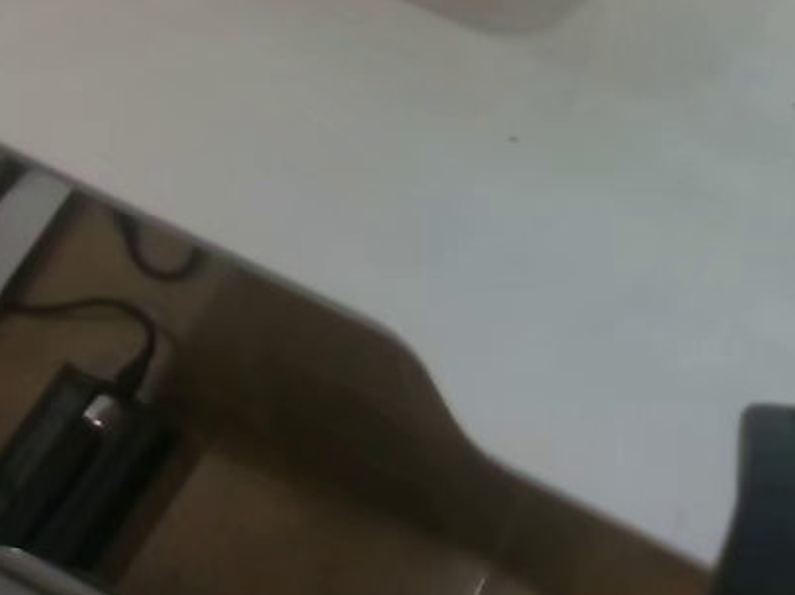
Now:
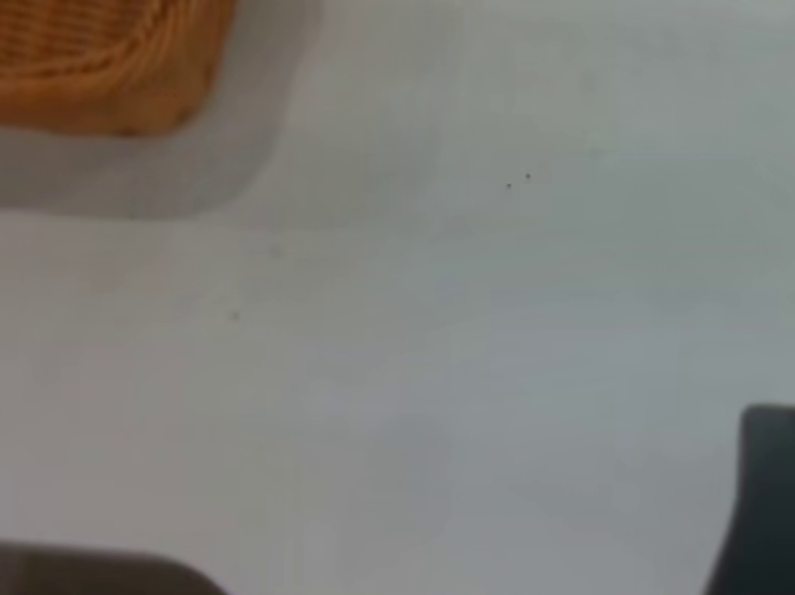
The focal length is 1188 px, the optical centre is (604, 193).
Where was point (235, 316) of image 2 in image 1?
[513, 139]
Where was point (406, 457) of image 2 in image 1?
[626, 321]
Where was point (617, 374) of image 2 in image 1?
out of view
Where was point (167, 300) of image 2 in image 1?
[458, 104]
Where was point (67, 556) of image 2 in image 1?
[309, 299]
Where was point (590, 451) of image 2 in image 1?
out of view
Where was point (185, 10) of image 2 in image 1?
out of view
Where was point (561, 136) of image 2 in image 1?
out of view
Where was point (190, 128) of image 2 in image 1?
out of view
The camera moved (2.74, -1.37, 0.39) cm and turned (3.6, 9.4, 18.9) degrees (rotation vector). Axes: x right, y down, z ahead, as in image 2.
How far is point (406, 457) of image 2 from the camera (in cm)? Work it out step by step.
Same point in image 1: (626, 321)
Lens distortion: small
With the camera's turn undone = (626, 321) rotated by (-3.6, -9.4, -18.9) degrees = (486, 415)
Shift in x = 486 - 406 = 80 px
Pixels from centre = 486 - 604 = -118 px
Depth = (focal length * move right - pixels from centre * move ahead) / shift = (1188 * 2.74 - (-118) * 0.39) / 80 = (3255.12 - (-46.02)) / 80 = 3301.14 / 80 = 41.3 cm
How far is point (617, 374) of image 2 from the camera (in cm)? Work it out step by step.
Same point in image 1: out of view, so can't triangulate
Estimated depth ≈ 43.5 cm
